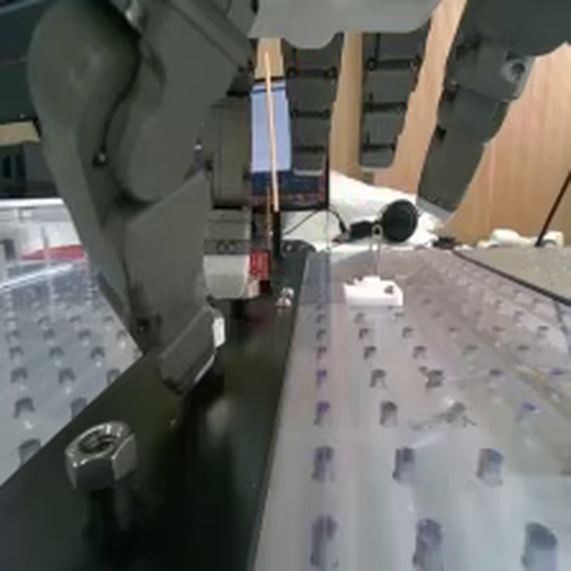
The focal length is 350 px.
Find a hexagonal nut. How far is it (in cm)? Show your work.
Pixel: (103, 455)
Opposite edges: (96, 427), (106, 488)
Apparent size = sqrt((106 - 96)**2 + (488 - 427)**2) = 62 px
Physical size ~ 1.3 cm
Distance from the camera = focal length * physical size / apparent size = 350 * 1.3 / 62 = 7.3 cm
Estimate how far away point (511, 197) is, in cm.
264.7
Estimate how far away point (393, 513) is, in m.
0.09
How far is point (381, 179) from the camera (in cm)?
257.3
